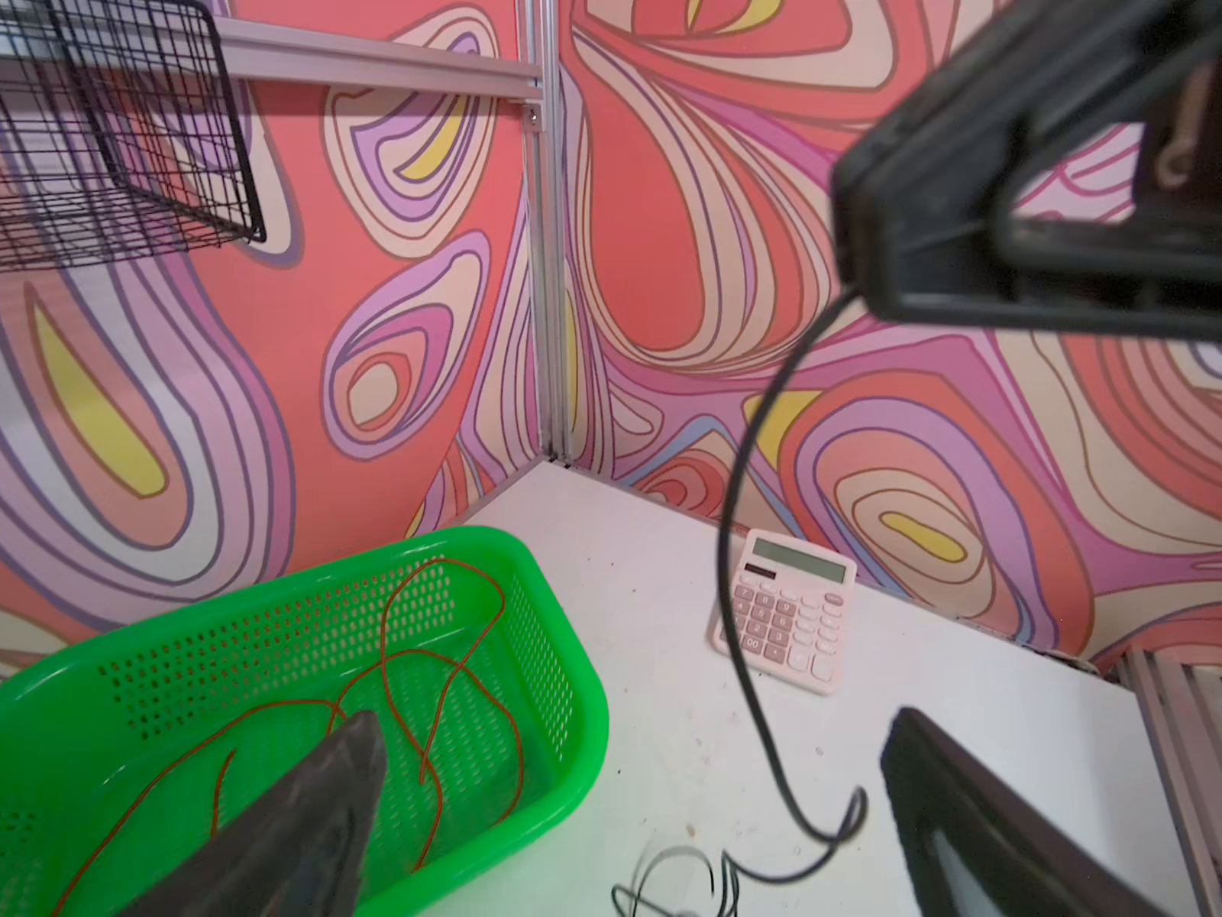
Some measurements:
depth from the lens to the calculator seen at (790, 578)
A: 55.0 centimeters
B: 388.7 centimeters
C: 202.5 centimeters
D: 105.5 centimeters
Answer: A
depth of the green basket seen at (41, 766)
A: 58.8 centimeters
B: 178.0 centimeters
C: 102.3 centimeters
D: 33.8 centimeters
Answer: D
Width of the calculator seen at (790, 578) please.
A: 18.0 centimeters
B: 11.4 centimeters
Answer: B
